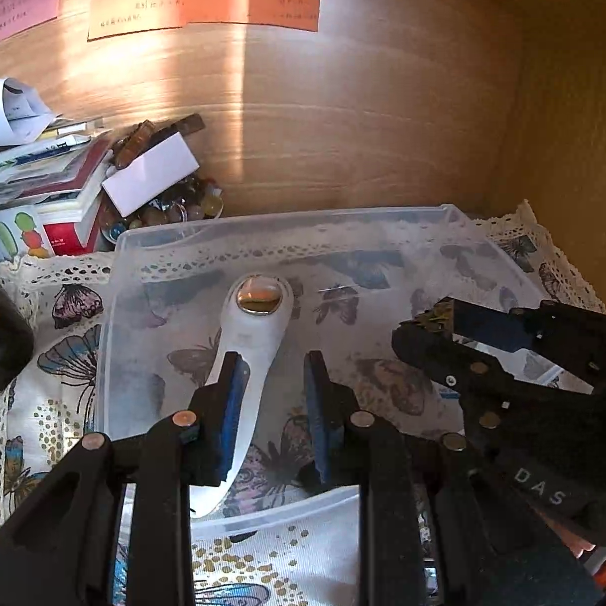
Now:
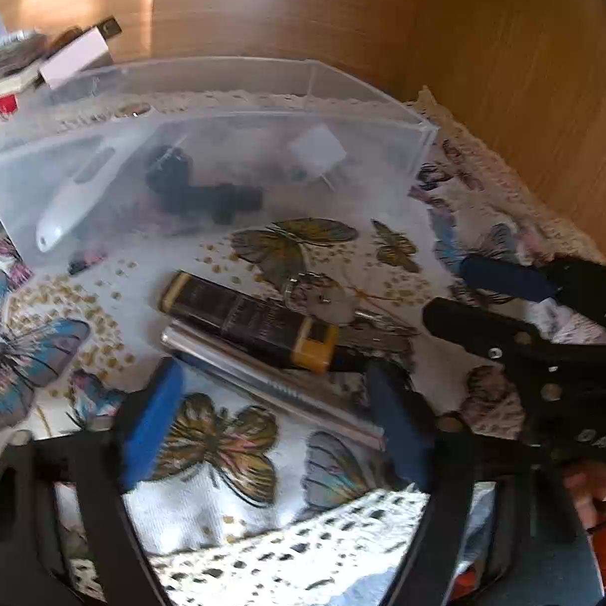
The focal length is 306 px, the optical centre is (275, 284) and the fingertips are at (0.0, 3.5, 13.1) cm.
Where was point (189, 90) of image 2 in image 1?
[299, 226]
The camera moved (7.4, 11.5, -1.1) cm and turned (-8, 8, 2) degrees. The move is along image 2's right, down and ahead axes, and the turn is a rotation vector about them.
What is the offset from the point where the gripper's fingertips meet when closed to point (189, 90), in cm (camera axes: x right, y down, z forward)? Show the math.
Match in image 1: (299, 226)
Lens distortion: too large to triangulate
Estimated depth ~ 23.8 cm
Right of the camera ~ -8.1 cm
Down from the camera ~ -18.2 cm
Offset = (right, down, depth) - fingertips = (-8.1, -18.2, 23.8) - (0.0, 3.5, 13.1) = (-8.1, -21.7, 10.7) cm
Between the fingers? no
